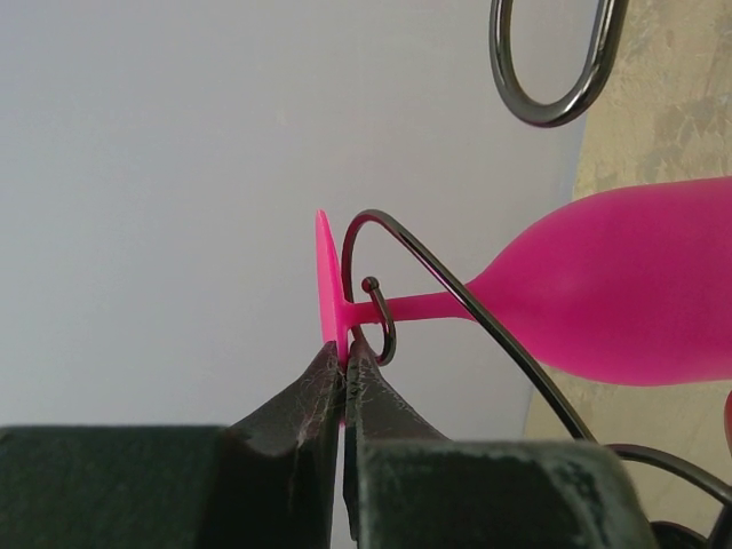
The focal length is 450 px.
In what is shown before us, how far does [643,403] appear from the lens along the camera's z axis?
425 mm

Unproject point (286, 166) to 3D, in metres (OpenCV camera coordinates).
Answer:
(-0.070, -0.091, 0.363)

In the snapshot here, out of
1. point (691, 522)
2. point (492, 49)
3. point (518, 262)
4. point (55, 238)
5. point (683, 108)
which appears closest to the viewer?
point (492, 49)

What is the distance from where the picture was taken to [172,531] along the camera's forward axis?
0.029 m

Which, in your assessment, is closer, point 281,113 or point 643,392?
point 281,113

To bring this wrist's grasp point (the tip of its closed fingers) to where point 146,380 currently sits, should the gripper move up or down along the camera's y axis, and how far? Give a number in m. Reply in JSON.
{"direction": "down", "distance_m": 0.061}

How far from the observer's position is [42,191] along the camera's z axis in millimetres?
306

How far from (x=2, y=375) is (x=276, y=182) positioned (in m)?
0.253

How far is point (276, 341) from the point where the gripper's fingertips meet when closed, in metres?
0.274

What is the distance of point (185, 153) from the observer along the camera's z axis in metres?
0.331

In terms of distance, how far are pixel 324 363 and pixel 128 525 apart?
93mm

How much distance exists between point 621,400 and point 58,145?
1.758ft

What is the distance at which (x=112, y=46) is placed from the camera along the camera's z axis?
0.294 m

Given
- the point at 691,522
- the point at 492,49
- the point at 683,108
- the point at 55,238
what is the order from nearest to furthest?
the point at 492,49 → the point at 55,238 → the point at 683,108 → the point at 691,522

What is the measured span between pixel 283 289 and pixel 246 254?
46 mm

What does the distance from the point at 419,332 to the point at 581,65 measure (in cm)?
31.1

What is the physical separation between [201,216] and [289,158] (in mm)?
84

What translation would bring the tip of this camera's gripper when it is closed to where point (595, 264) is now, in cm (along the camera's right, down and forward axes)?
(9.0, -3.0, 1.3)

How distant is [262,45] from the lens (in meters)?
0.327

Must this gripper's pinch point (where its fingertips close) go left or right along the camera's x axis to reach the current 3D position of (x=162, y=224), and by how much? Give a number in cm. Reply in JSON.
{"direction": "left", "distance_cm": 15.3}

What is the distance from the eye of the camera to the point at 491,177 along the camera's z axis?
44.1 centimetres

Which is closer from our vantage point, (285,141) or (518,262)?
(518,262)

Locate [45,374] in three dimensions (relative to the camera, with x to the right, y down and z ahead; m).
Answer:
(-0.254, 0.075, 0.341)

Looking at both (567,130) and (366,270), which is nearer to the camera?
(366,270)

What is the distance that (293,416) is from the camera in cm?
8.4

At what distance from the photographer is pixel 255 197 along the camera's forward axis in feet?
1.186

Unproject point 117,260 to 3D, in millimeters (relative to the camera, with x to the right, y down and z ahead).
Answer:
(-195, -14, 337)
